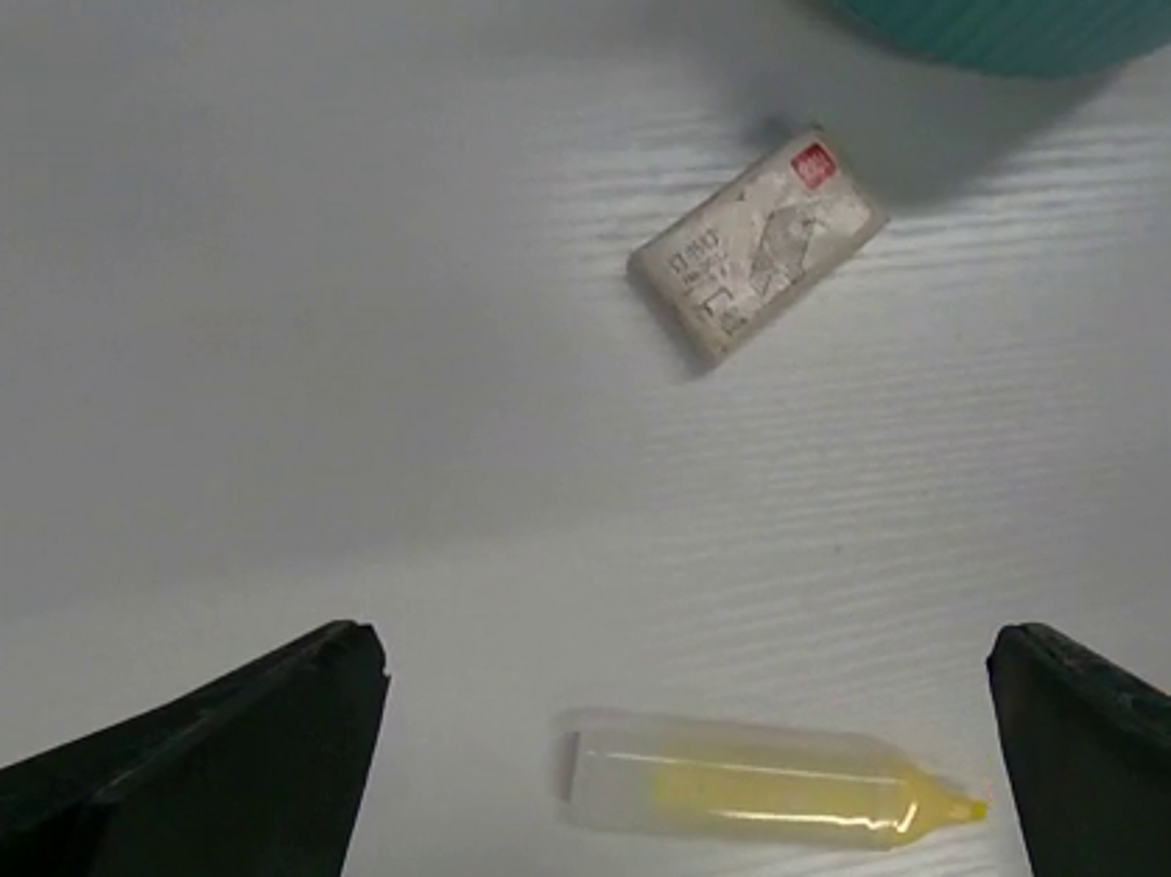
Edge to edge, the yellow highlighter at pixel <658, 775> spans 0.027 m.
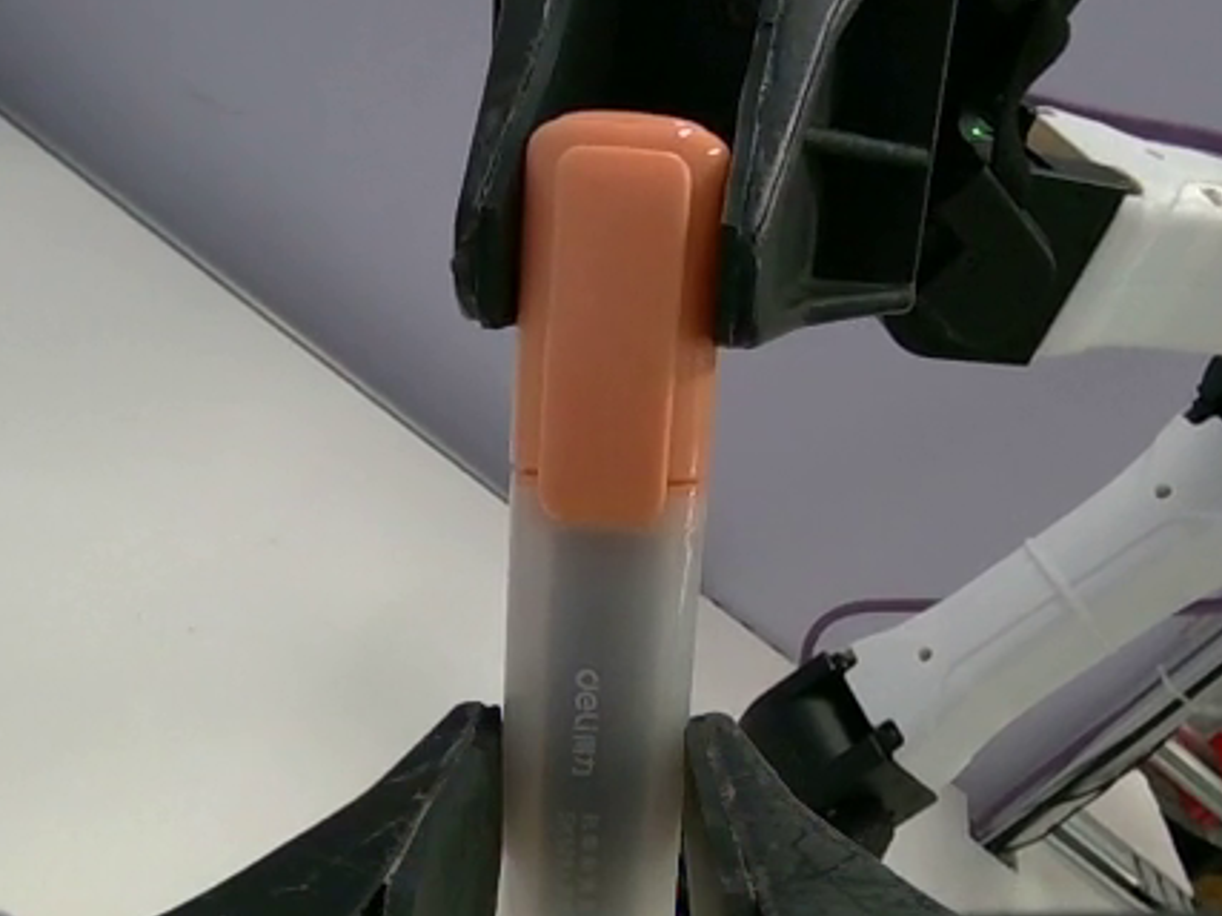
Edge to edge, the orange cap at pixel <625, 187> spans 0.022 m.
